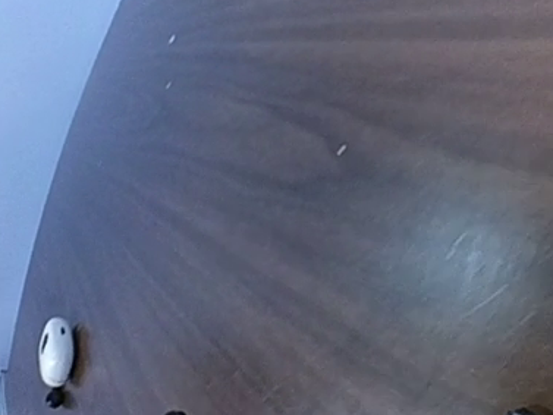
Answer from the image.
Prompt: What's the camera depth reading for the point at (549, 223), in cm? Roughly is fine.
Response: 10 centimetres

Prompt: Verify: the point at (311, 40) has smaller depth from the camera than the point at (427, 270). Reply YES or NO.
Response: NO

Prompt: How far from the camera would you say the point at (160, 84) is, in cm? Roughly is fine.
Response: 35 centimetres

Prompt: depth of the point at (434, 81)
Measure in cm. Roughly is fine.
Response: 14 centimetres

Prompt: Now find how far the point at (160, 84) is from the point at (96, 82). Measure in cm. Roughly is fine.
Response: 30 centimetres

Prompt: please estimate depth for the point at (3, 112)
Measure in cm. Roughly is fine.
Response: 66 centimetres

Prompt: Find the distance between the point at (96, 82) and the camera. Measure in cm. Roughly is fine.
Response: 60 centimetres

